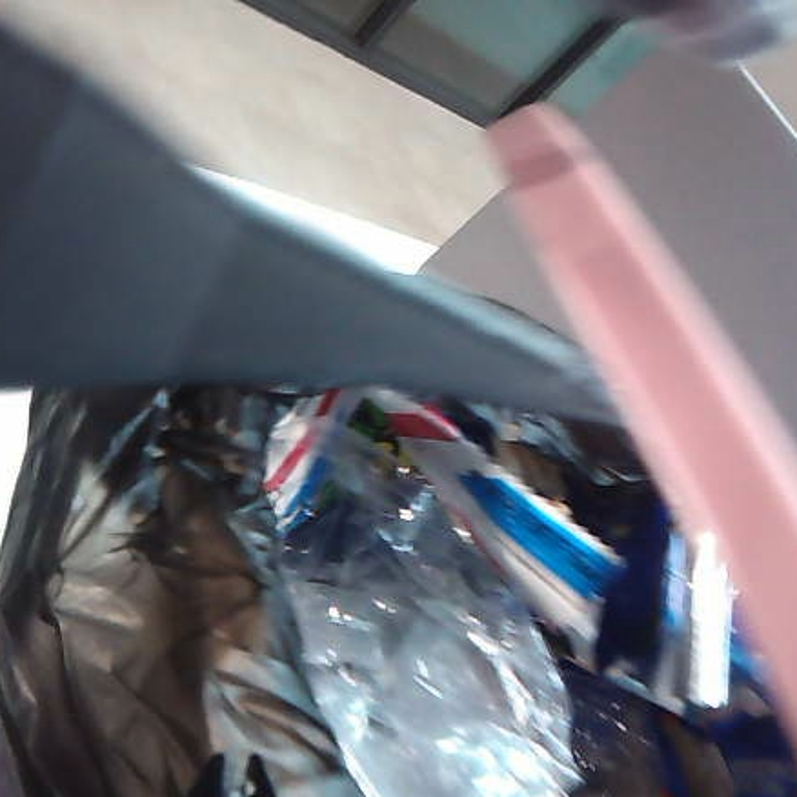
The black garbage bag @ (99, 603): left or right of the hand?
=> Left
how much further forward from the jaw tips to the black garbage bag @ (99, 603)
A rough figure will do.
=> 0.05 m
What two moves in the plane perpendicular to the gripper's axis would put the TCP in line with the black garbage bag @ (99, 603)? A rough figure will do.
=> Left 0.03 m, then down 0.02 m
